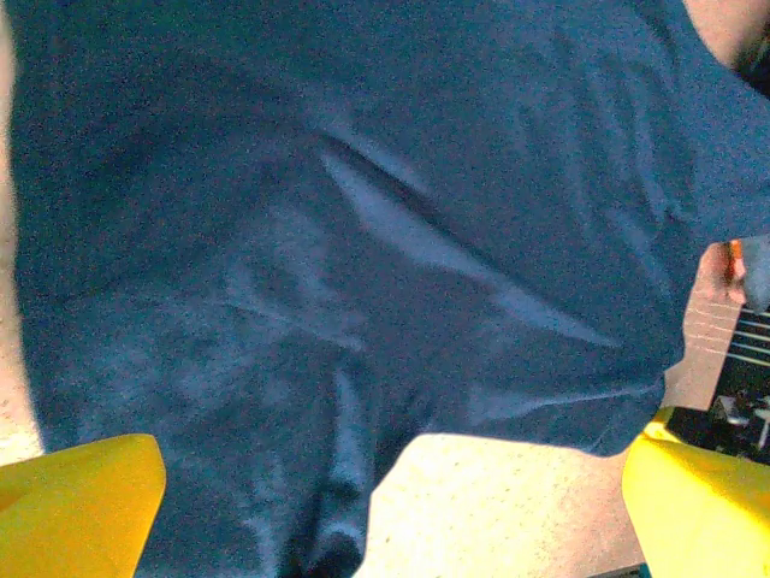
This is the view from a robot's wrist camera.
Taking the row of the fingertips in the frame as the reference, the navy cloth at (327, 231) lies above it.
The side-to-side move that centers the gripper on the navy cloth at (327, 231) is 30mm to the left.
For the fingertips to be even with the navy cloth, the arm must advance 137mm.
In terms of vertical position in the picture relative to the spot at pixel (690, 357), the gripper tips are further down.
